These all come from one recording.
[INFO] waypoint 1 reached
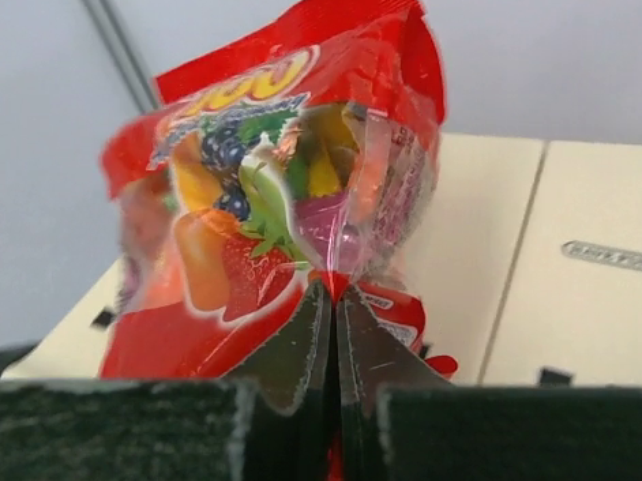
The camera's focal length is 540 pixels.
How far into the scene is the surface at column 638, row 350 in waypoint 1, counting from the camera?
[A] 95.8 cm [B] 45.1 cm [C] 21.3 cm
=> [C]
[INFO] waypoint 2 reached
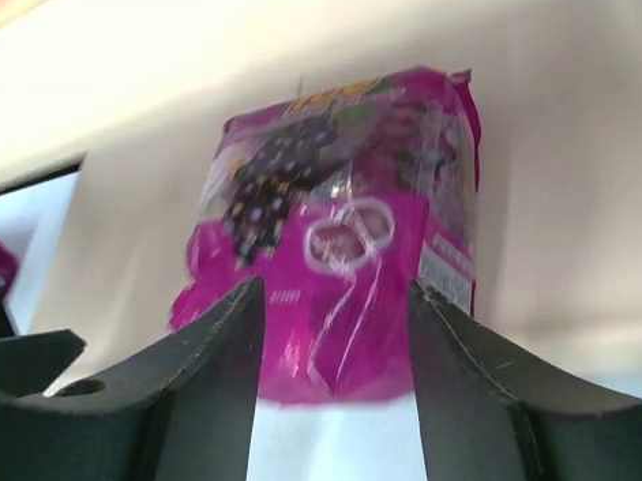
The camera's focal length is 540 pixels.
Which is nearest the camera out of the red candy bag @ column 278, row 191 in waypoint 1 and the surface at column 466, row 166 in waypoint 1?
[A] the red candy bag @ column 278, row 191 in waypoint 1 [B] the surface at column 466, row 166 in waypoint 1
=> [A]
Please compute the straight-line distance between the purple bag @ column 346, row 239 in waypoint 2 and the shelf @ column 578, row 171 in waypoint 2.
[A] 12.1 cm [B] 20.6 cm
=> [A]
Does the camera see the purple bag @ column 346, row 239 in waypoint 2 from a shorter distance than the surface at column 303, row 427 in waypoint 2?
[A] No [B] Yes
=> [B]
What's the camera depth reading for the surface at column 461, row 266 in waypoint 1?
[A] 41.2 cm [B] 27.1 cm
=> [B]
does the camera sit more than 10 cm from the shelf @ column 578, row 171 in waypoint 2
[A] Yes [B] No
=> [A]
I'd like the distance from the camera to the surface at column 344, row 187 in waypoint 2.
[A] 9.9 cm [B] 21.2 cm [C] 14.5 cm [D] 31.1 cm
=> [B]
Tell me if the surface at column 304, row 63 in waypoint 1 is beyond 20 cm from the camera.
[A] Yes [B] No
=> [B]
